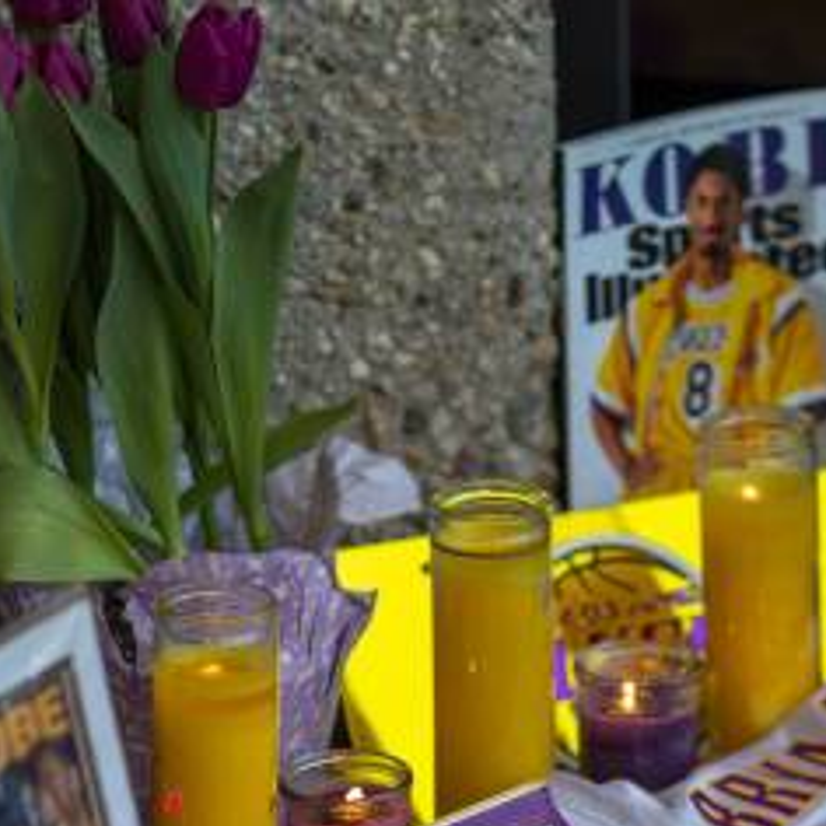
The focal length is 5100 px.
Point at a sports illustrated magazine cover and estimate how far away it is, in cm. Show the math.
Location: (726, 292)
Edges: (687, 488), (757, 99)
Size in the image = √((757 − 687)² + (488 − 99)²) = 395 px
Real size ≈ 23.5 cm
Depth = focal length × real size / size in the image = 5100 × 23.5 / 395 = 303.4 cm
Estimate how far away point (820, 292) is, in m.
3.070
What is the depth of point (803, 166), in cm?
306.6
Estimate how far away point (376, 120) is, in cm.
291.1
